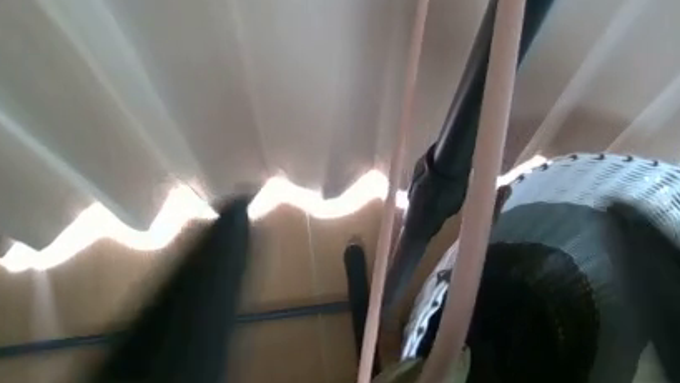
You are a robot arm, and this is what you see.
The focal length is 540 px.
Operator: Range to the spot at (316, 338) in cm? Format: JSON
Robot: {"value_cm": 103.3}
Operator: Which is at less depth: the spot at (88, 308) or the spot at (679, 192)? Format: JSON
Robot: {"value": "spot at (679, 192)"}
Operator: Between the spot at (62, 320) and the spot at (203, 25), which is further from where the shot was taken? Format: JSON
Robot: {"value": "spot at (62, 320)"}
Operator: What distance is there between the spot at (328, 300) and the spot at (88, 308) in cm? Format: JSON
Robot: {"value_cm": 45.2}
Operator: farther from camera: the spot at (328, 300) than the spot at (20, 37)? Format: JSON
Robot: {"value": true}
